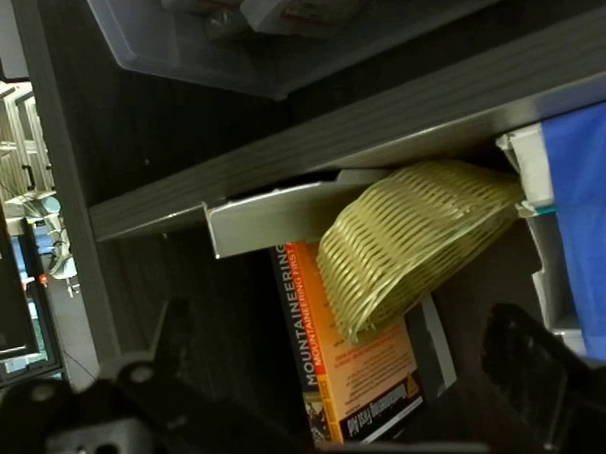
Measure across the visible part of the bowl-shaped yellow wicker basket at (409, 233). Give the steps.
Actual size ≈ 13.9 cm
Edges: (328, 297), (488, 169)
Size in pixels = √((488 − 328)² + (297 − 169)²) = 205 px
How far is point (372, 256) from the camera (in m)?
0.324
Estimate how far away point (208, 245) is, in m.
0.478
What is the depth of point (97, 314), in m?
0.386
